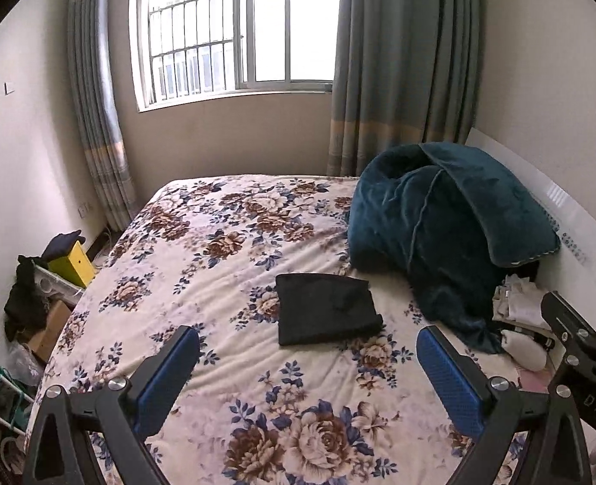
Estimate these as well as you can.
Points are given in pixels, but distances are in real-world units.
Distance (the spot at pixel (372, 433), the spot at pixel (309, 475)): 0.2 m
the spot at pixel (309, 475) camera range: 0.5 m
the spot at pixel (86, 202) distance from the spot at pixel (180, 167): 1.0 m
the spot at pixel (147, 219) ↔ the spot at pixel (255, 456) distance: 1.3 m
